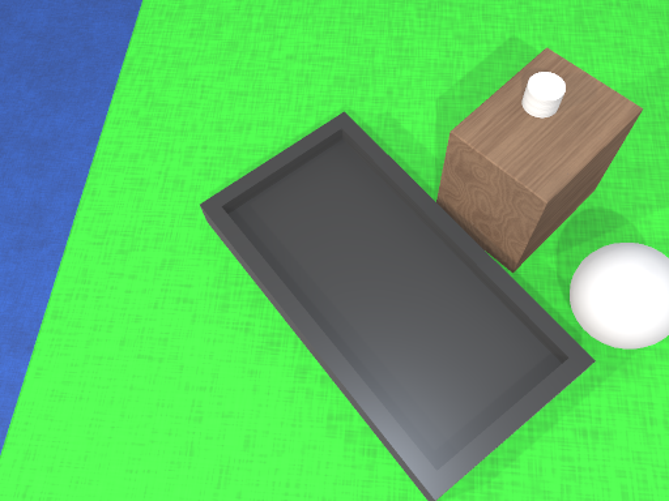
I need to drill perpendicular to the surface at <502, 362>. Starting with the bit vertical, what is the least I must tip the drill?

approx. 0 degrees

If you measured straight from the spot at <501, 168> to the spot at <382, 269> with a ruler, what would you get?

approx. 71 mm

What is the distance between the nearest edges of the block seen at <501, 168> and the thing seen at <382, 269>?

approx. 4 mm

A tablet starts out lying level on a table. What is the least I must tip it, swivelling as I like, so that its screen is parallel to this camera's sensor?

approx. 27 degrees

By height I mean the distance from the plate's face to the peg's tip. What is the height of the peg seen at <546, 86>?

approx. 10 mm

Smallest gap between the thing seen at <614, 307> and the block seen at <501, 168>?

approx. 20 mm

